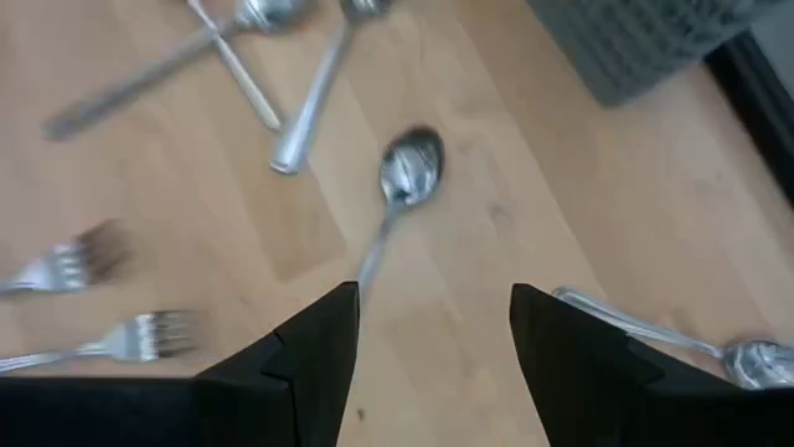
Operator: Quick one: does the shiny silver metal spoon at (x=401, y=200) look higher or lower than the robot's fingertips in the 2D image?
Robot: Higher.
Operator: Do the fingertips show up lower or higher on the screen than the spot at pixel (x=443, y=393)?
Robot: Higher.
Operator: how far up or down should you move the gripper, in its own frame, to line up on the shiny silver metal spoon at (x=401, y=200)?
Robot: Down by 0.022 meters.
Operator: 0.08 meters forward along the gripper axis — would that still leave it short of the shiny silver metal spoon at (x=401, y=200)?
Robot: Yes.
